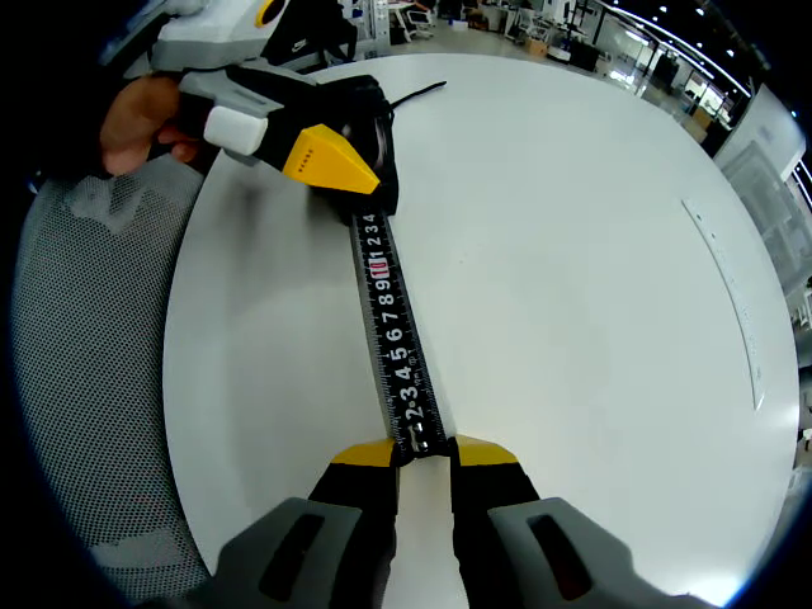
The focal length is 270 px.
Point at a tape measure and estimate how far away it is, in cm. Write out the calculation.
Pixel: (399, 362)
Edge pixels: (369, 342), (417, 330)
Size in the image = √((417 - 369)² + (342 - 330)²) = 49 px
Actual size ≈ 2.4 cm
Depth = focal length × actual size / size in the image = 270 × 2.4 / 49 = 13.2 cm
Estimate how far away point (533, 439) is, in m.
0.12
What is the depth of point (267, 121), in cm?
9.6
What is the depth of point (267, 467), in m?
0.12
